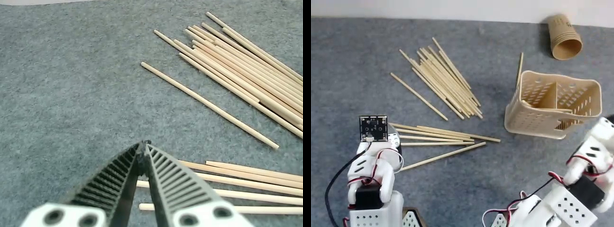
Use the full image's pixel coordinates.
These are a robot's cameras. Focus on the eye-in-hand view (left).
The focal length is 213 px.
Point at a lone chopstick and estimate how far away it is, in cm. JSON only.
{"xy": [208, 105], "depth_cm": 24.7}
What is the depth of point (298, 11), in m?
0.34
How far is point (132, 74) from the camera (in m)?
0.29
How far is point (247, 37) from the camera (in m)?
0.32
